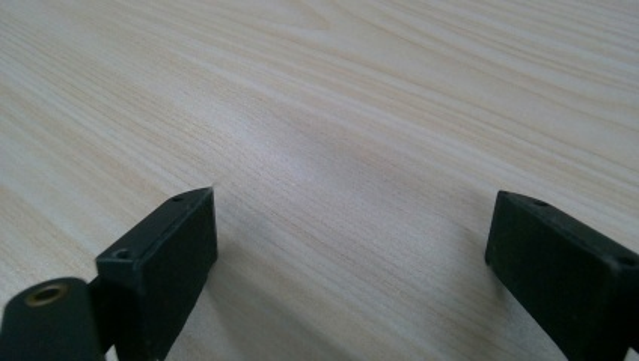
- viewer distance to the point at 168,346: 2.4 in
- the point at 80,167 depth from viewpoint: 4.7 in
- the point at 535,125 depth value: 5.0 in
- range to the point at 363,152: 4.8 in
